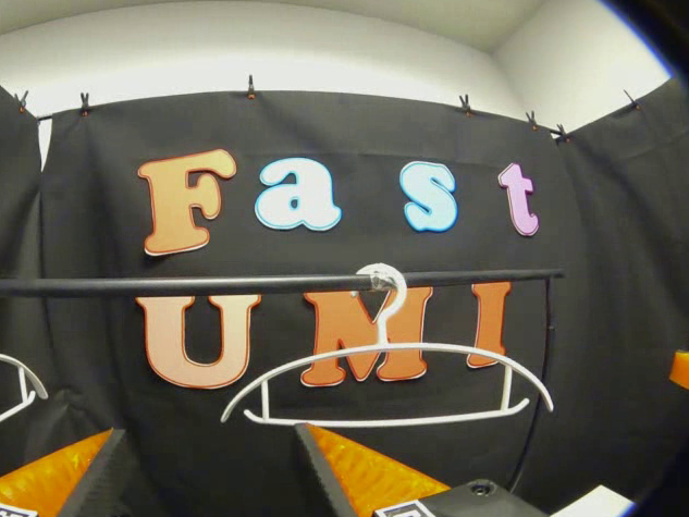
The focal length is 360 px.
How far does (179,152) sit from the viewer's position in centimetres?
96.1

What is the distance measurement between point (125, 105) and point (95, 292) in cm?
111.9

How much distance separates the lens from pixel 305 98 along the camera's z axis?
1085 mm

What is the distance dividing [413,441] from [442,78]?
152.8 cm

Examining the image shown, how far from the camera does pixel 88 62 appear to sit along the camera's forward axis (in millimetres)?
950

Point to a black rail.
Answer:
[221,285]

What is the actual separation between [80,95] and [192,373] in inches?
49.61

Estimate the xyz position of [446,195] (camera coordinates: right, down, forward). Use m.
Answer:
(0.354, -0.230, 1.116)

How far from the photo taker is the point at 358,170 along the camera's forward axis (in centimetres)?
106.7

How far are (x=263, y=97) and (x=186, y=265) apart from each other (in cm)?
69.7

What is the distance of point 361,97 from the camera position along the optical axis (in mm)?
1128

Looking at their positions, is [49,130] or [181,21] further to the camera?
[181,21]

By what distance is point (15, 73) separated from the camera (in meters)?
0.86

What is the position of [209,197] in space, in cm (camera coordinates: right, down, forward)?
(-38.4, -20.8, 94.6)

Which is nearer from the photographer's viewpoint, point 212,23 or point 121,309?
point 121,309

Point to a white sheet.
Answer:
(591, 506)

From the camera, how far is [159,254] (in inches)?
35.05

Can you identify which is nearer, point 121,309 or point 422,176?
point 121,309

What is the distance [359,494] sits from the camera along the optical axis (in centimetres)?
8.7
